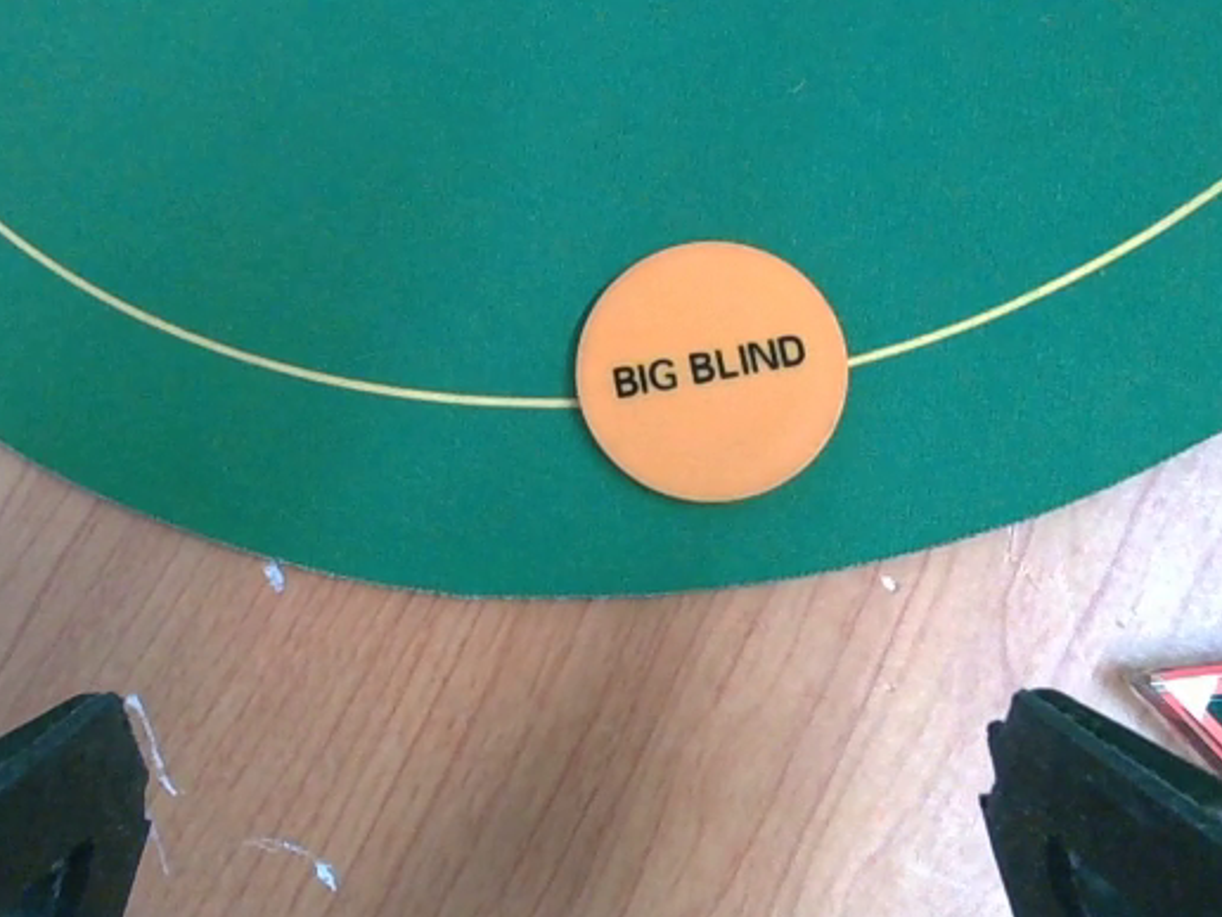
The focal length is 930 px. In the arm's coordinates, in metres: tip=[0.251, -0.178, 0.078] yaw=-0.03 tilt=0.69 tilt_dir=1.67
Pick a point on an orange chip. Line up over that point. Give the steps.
Orange chip: at (714, 351)
Spot straight below the gripper: (603, 710)
Offset right in the picture ~ 0.021 m
Offset up in the picture ~ 0.063 m
Picture right, in the arm's axes = (cos(yaw), sin(yaw)) = (cos(-0.03), sin(-0.03)) = (1.000, -0.030)
Picture up, in the arm's axes = (-sin(yaw), cos(yaw)) = (0.030, 1.000)
Move = offset right * picture right + offset up * picture up = 0.021 * (1.000, -0.030) + 0.063 * (0.030, 1.000) = (0.023, 0.062) m
Goal = tip + move = (0.251, -0.178) + (0.023, 0.062) = (0.274, -0.116) m
Length of the move = sqrt(0.023**2 + 0.062**2) = 0.066 m
Lined up already (within 0.02 m)? 0.066 >= 0.02, so no
